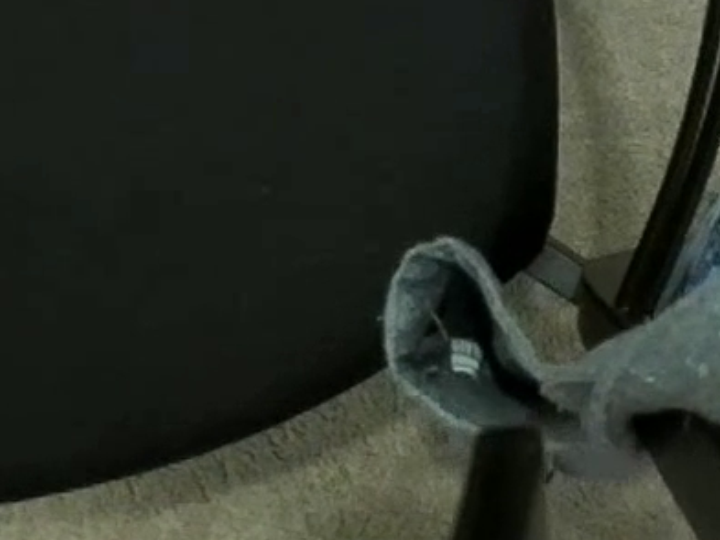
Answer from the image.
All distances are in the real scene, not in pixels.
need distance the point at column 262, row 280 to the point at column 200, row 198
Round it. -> 5 centimetres
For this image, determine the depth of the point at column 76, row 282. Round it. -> 65 centimetres
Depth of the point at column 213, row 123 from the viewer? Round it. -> 63 centimetres
